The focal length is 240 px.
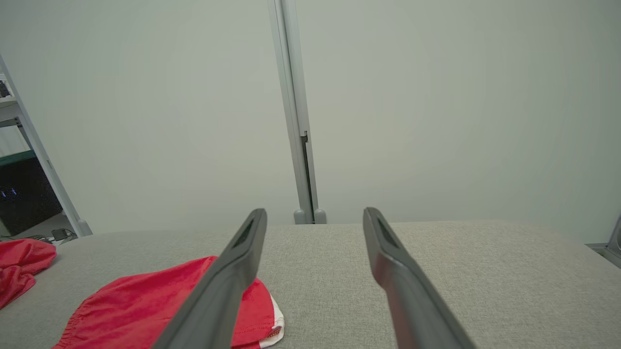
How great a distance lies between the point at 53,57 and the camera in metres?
0.71

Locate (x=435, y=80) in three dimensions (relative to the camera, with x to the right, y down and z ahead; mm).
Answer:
(322, -292, 608)

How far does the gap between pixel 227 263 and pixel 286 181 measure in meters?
0.71

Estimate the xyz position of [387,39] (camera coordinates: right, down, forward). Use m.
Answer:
(0.193, -0.387, 0.591)

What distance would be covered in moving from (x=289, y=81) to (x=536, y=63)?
62.2 centimetres

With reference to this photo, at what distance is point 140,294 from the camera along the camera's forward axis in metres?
0.29

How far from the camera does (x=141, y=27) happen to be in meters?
0.65

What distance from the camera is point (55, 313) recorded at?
12.06 inches

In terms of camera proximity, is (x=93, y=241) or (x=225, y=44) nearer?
(x=93, y=241)

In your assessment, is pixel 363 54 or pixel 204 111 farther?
pixel 204 111

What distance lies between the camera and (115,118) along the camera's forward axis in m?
0.78

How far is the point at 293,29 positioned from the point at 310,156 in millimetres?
338

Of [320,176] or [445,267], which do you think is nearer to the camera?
[445,267]

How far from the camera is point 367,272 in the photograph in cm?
32.1

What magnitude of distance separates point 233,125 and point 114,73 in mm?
398

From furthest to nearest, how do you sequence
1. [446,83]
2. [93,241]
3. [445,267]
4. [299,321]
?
[446,83], [93,241], [445,267], [299,321]

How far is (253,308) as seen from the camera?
0.26 metres

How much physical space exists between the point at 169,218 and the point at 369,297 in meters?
0.88

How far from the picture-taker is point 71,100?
76.8 cm

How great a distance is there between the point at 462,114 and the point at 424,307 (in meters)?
0.72

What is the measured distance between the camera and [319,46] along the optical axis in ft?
2.04

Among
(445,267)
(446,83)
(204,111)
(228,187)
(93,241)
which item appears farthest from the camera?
(228,187)

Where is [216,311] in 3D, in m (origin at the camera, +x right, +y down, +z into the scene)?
(-0.025, 0.031, 0.062)
